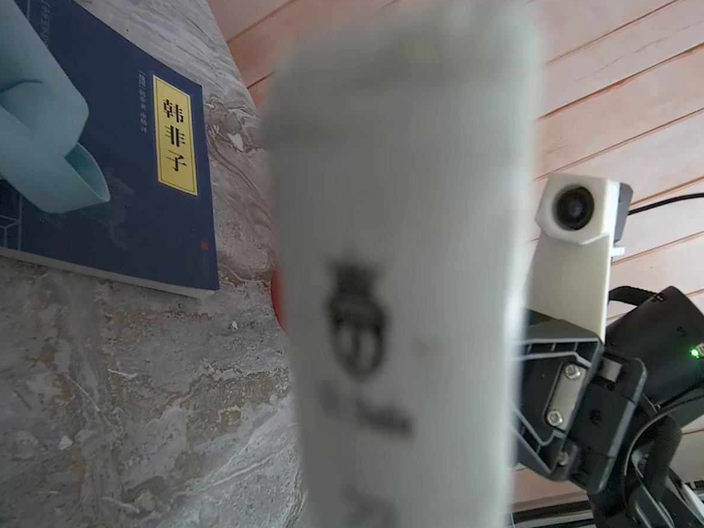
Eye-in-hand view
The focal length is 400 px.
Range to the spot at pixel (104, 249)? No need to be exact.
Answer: about 27 cm
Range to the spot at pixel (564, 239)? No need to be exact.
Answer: about 20 cm
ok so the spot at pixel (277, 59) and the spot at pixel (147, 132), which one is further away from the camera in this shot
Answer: the spot at pixel (277, 59)
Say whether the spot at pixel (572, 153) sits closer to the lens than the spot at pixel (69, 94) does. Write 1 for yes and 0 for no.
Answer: 0
